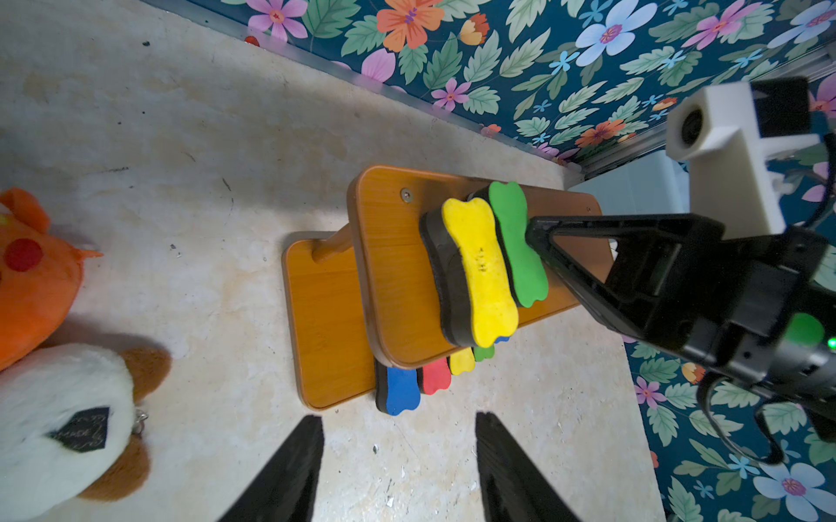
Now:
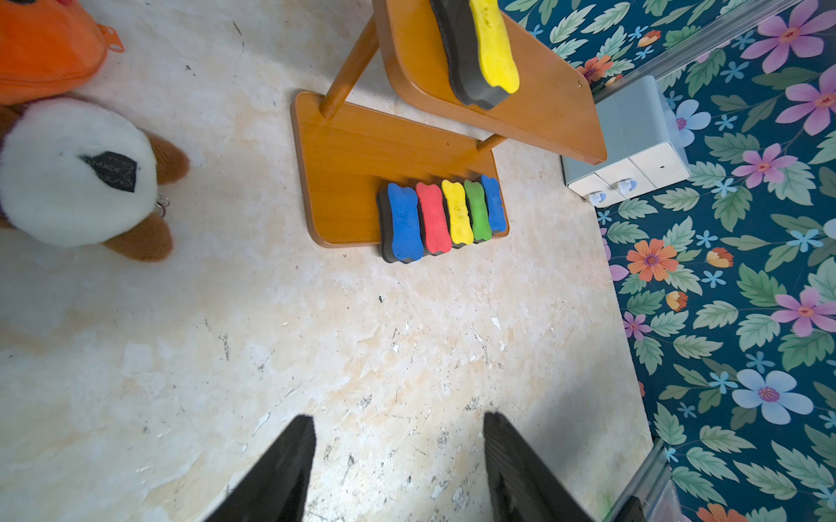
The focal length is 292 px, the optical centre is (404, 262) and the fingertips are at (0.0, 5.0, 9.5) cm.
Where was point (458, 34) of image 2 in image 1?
[450, 283]
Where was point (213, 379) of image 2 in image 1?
out of view
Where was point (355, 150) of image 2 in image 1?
[349, 291]
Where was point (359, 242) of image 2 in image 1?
[353, 396]
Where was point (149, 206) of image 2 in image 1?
[123, 444]
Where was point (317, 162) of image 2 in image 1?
[308, 319]
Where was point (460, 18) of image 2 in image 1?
[452, 266]
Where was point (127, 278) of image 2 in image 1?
[100, 515]
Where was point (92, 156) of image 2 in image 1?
[59, 429]
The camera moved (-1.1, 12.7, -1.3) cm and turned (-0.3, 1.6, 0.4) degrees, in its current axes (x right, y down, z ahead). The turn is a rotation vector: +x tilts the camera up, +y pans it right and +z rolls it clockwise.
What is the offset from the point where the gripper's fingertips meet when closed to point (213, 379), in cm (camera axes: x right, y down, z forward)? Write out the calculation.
In image 1: out of view, so can't triangulate
Estimated depth ≈ 19.0 cm
Right of the camera ≈ -12.5 cm
Down from the camera ≈ 7.1 cm
From the fingertips = (right, down, depth) − fingertips = (-12.5, 7.1, 19.0) − (0.0, 5.0, 9.5) = (-12.5, 2.1, 9.5) cm
Between the fingers? no
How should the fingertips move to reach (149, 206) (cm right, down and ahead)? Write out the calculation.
In image 1: (123, 444)
Lens distortion: small
Corrected for the turn = (123, 444) rotated by (0.3, -1.6, -0.4) degrees = (109, 449)
Disparity in y = 449 − 206 = 243 px
Pixels from centre = 449 − 262 = 187 px
Depth = (focal length × move down − pixels from centre × move ahead) ÷ disparity = (292 × 12.7 − 187 × (-1.3)) ÷ 243 = (3708.4 − (-243.1)) ÷ 243 = 3951.5 ÷ 243 = 16.3 cm
Right of the camera = (x − centre x) × depth ÷ focal length = (149 − 404) × 16.3 ÷ 292 = -14.2 cm
Down from the camera = (y − centre y) × depth ÷ focal length = (206 − 262) × 16.3 ÷ 292 = -3.1 cm
From the fingertips = (right, down, depth) − fingertips = (-14.2, -3.1, 16.3) − (0.0, 5.0, 9.5) = (-14.2, -8.1, 6.8) cm
Between the fingers? no
